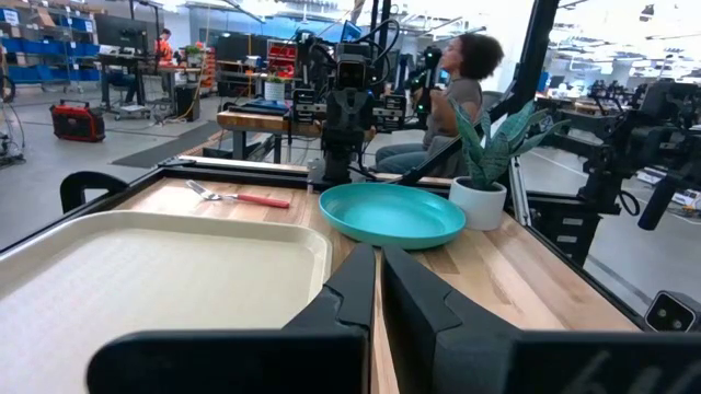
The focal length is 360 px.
[request] How far does the camera sit from the surface at (69, 158)?
[reply] ~328.4 centimeters
[request] nearer the camera? the surface at (679, 148) or the surface at (210, 30)
[reply] The surface at (679, 148)
[request] Is the surface at (128, 182) nearer than 50 centimeters to the camera or not?
[reply] No
[request] Estimate how far from the lens the surface at (123, 162) is.
[reply] ~331.4 centimeters
[request] Say whether the surface at (187, 297) is located less than 50 centimeters from the camera that shot this.
[reply] Yes
[request] Between the surface at (128, 182) and the surface at (210, 30), how far is it?
[reply] ~500.3 centimeters
[request] Looking at this photo, what's the depth of the surface at (108, 206)?
[reply] ~56.3 centimeters
[request] What's the length of the vector from the surface at (108, 206) to the surface at (69, 158)?
[reply] ~356.3 centimeters
